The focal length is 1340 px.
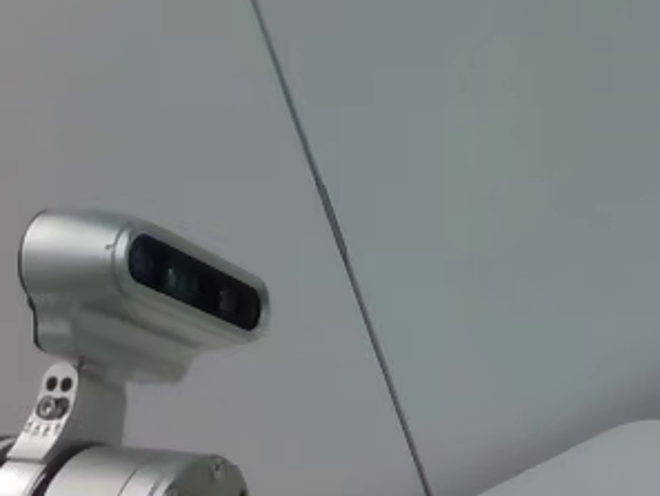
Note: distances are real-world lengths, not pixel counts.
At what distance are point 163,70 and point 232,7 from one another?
0.058m

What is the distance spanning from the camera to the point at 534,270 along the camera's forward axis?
923 mm

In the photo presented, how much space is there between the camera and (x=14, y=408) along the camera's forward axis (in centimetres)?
83.2

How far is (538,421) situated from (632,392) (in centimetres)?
7.4

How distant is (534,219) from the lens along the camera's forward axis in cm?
91.9

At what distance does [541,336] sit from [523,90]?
17.1 cm

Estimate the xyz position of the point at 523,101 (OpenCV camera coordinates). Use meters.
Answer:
(0.132, -0.100, 0.909)

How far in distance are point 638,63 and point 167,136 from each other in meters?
0.336

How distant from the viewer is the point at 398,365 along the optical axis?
0.900 meters

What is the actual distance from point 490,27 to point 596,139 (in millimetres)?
112

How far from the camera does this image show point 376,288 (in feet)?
2.923

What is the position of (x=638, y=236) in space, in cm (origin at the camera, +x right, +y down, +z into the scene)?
(21.9, -0.7, 94.3)

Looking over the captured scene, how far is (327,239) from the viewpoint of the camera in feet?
2.880

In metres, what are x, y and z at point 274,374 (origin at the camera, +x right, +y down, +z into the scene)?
(-0.035, 0.081, 0.876)

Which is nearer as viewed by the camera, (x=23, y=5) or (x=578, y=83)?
(x=23, y=5)

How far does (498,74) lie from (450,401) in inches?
8.80

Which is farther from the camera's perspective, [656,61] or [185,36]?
[656,61]

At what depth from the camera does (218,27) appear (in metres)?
0.844

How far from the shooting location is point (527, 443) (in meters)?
0.929

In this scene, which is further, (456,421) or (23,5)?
(456,421)

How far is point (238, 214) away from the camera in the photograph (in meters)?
0.859
